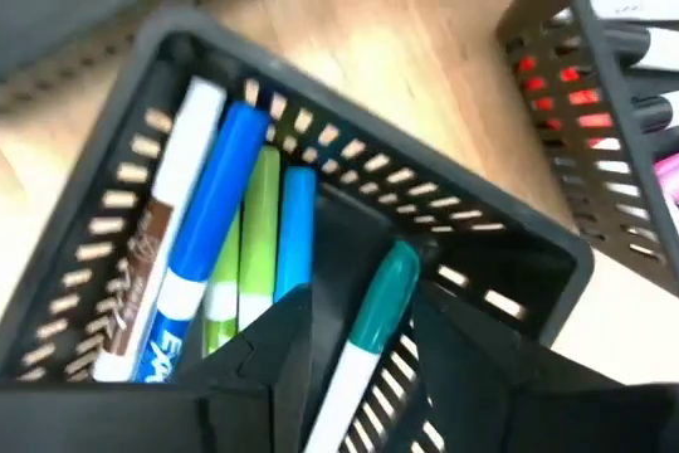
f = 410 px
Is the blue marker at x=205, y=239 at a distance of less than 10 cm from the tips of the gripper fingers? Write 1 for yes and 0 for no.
1
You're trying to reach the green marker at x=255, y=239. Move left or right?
Left
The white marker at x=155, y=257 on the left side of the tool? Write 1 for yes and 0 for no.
1
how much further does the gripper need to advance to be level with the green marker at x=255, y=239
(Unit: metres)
~0.012 m
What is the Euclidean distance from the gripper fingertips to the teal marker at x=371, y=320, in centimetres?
~2.3 cm
